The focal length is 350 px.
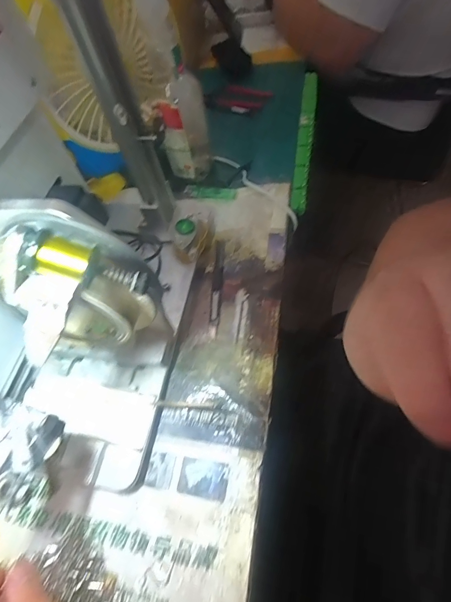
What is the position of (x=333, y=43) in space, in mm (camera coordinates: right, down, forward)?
(202, -485, 654)

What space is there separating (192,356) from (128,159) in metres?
0.23

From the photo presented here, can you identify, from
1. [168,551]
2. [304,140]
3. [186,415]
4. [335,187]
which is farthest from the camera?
[335,187]

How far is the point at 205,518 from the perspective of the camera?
30.1 centimetres

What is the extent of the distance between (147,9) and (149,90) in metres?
0.09

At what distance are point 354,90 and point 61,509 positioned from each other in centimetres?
93.5

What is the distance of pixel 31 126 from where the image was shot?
1.183ft

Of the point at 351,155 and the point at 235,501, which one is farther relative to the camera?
the point at 351,155

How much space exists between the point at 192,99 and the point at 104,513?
486 mm

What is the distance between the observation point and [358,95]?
0.80 metres

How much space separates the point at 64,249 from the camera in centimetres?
19.8

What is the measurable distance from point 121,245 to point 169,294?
177mm

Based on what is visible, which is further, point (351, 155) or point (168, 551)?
point (351, 155)

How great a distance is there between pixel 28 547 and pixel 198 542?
5.99 inches

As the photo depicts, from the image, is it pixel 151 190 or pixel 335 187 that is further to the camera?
pixel 335 187

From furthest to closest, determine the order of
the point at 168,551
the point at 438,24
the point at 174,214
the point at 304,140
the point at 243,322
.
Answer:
the point at 438,24
the point at 304,140
the point at 174,214
the point at 243,322
the point at 168,551

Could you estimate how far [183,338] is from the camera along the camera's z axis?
1.310 ft

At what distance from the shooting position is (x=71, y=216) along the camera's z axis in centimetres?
22.6

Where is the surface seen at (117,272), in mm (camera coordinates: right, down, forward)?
(-64, -17, 207)

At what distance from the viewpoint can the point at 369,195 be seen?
1.12m

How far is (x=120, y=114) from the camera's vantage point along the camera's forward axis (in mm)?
330

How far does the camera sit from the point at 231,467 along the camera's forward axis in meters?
0.32

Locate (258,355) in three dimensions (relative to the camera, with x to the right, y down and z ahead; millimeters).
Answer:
(35, 58, 370)
